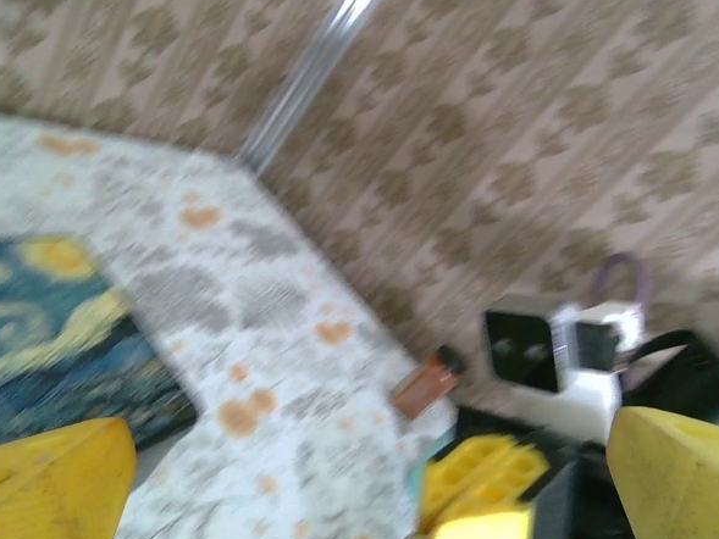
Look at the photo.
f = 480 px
The distance between the camera and pixel (92, 515) comes out to 8.1 centimetres.
Of pixel (176, 524) and pixel (134, 250), the one in front from the camera's view is pixel (176, 524).
Of pixel (214, 361) and pixel (430, 501), nearest the camera position is pixel (430, 501).
